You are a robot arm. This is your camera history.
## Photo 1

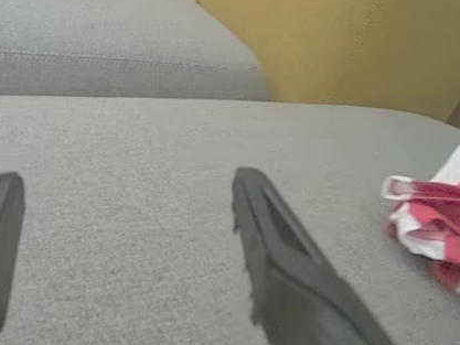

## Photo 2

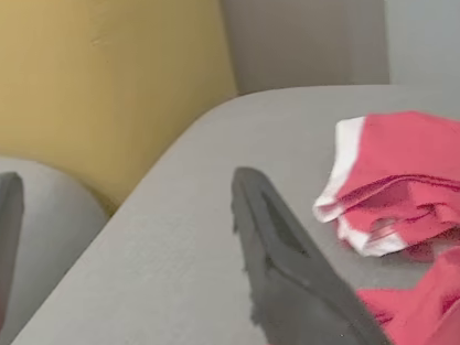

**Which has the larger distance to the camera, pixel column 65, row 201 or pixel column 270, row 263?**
Pixel column 65, row 201.

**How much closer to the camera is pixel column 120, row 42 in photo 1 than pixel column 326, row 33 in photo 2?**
0.176 meters.

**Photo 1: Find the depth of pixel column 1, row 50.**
0.547 meters.

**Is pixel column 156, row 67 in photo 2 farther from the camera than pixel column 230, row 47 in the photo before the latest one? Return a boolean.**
False

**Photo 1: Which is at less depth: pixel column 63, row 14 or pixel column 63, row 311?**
Pixel column 63, row 311.

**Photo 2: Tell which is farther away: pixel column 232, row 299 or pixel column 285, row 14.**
Pixel column 285, row 14.

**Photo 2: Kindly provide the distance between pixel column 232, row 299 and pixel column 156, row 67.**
0.379 meters.

